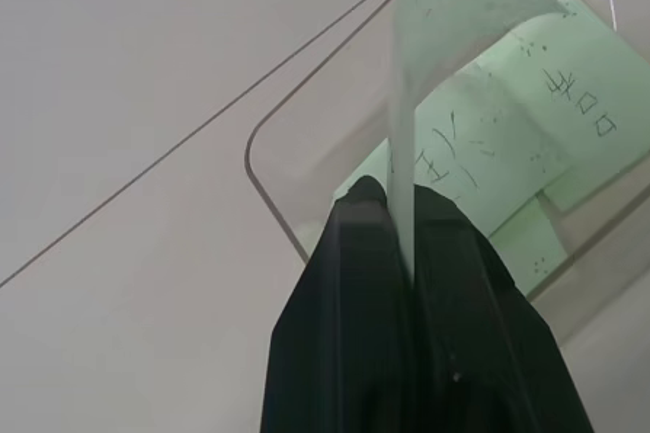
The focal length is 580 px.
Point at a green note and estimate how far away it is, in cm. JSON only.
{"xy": [525, 243], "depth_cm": 16.6}
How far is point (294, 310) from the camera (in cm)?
6.8
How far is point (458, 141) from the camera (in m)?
0.178
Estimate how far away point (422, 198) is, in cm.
8.0
